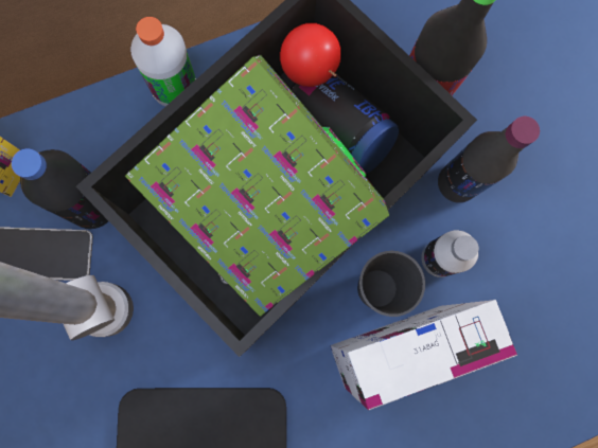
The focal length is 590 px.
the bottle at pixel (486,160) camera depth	68.1 centimetres
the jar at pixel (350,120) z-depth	70.9 centimetres
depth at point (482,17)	60.6 centimetres
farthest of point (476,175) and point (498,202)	point (498,202)
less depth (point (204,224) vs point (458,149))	point (204,224)
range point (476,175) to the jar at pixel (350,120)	16.6 centimetres
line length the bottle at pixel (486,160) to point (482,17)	16.0 centimetres
